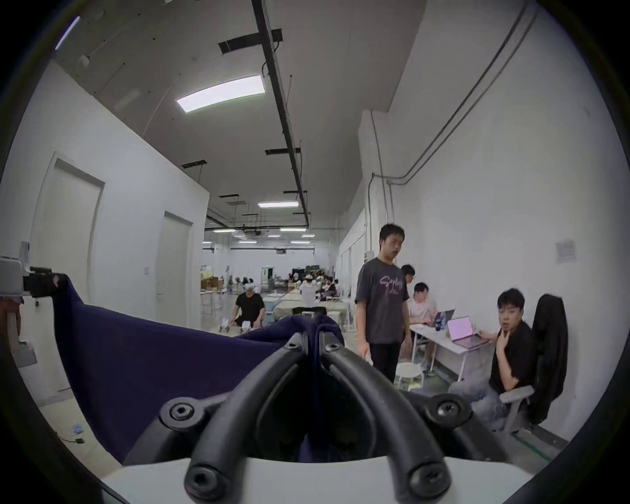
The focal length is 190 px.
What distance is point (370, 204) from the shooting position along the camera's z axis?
3860 millimetres

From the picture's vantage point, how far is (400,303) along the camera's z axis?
1340 millimetres

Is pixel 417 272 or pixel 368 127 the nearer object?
pixel 417 272

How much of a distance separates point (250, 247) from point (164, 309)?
5701 millimetres

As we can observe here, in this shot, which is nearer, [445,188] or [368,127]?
[445,188]

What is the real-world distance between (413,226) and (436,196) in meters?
0.877

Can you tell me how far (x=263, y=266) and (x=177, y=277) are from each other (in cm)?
501.7

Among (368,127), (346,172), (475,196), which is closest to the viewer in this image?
(475,196)

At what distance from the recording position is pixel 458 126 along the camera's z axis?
1.521m

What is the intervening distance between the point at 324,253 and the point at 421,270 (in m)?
5.279

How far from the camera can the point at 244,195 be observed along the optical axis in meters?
8.435

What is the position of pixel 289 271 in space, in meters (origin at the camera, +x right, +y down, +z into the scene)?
(-1.048, 0.772, 7.623)

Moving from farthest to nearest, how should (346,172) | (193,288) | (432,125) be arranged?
1. (346,172)
2. (193,288)
3. (432,125)

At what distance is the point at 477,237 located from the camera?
1526 mm

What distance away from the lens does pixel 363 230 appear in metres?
4.535

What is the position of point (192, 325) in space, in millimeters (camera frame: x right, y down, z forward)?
(-2362, 1407, 2912)

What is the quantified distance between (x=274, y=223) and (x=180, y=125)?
227.63 inches

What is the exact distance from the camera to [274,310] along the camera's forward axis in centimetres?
469.5

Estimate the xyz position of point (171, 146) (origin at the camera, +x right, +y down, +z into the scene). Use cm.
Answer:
(-464.9, -344.0, 422.5)

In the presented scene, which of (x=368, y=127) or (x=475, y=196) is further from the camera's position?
(x=368, y=127)

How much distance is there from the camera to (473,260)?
5.180 feet

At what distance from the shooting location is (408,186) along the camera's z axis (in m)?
3.234

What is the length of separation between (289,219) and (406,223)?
604.9cm
